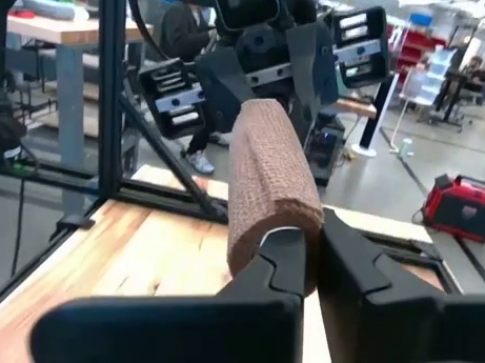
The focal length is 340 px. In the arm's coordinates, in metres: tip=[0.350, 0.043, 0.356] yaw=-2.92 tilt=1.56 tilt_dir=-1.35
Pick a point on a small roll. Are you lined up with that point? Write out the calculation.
Small roll: pixel (274, 199)
Where the gripper would land, going straight down: (307, 229)
Gap right in the picture ~ -0.014 m
Gap up in the picture ~ -0.010 m (measured parallel to the ground, though from here the point appears above the landing spot)
Picture right, in the arm's axes = (cos(yaw), sin(yaw)) = (cos(-2.92), sin(-2.92)) = (-0.976, -0.220)
Picture up, in the arm's axes = (-sin(yaw), cos(yaw)) = (0.220, -0.976)
Move = gap right * picture right + gap up * picture up = -0.014 * (-0.976, -0.220) + (-0.010) * (0.220, -0.976) = (0.011, 0.013) m
Goal = tip + move = (0.350, 0.043) + (0.011, 0.013) = (0.361, 0.056) m
Distance to move = sqrt(0.011**2 + 0.013**2) = 0.017 m
Lined up (within 0.02 m)? 0.017 < 0.02, so yes
